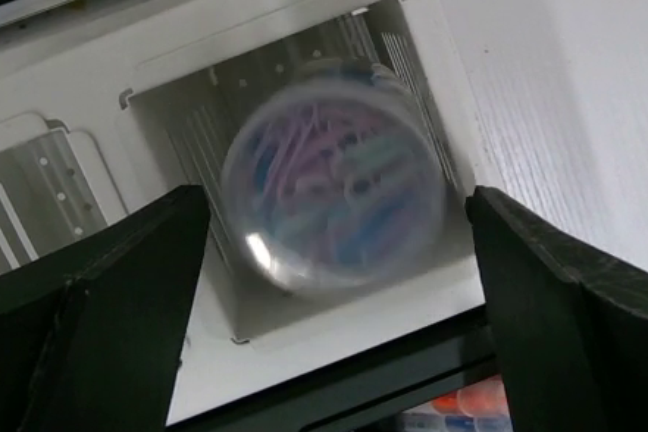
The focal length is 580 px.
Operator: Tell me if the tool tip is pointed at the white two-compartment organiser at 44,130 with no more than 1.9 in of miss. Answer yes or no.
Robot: No.
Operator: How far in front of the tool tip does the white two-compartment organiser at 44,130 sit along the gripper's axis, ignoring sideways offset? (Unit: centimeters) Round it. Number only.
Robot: 1
